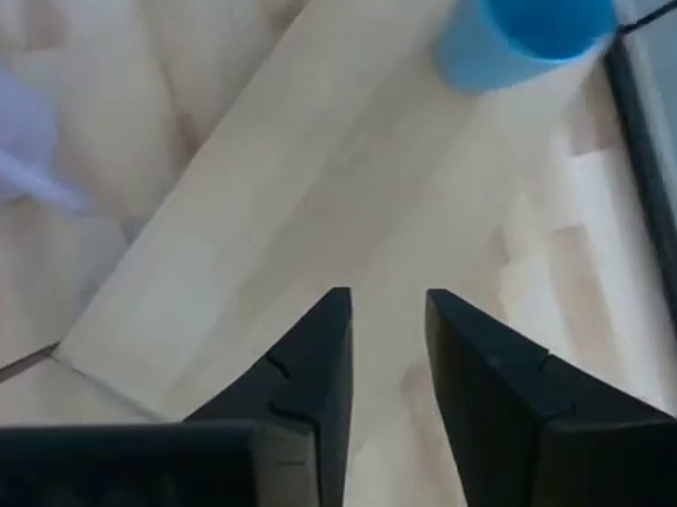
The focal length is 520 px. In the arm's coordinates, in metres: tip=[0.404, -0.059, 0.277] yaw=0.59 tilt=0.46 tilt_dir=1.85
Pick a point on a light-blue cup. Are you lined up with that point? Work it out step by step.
Light-blue cup: pixel (531, 21)
Going straight down, the gripper lands at: (310, 276)
Gap right in the picture ≈ 0.137 m
Gap up in the picture ≈ 0.167 m
Picture right, in the arm's axes = (cos(yaw), sin(yaw)) = (cos(0.59), sin(0.59)) = (0.831, 0.556)
Picture up, in the arm's axes = (-sin(yaw), cos(yaw)) = (-0.556, 0.831)
Move = gap right · picture right + gap up · picture up = 0.137 · (0.831, 0.556) + 0.167 · (-0.556, 0.831) = (0.021, 0.215) m
Goal = tip + move = (0.404, -0.059) + (0.021, 0.215) = (0.425, 0.156) m
Distance to move = √(0.021² + 0.215²) = 0.216 m
Lined up (within 0.02 m)? 0.216 ≥ 0.02, so no
